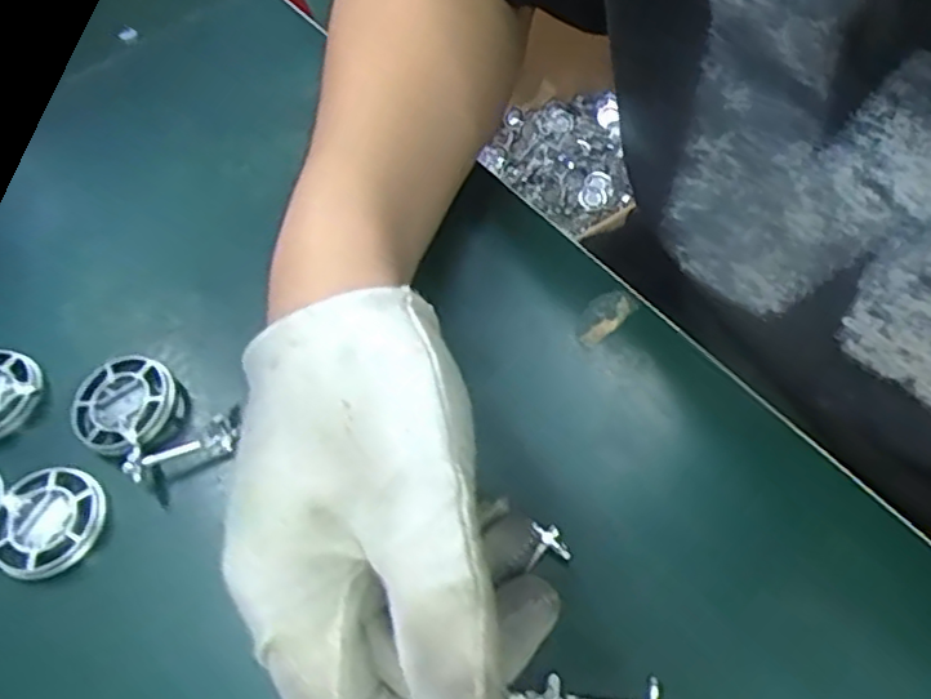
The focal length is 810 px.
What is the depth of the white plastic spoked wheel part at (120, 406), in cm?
32.0
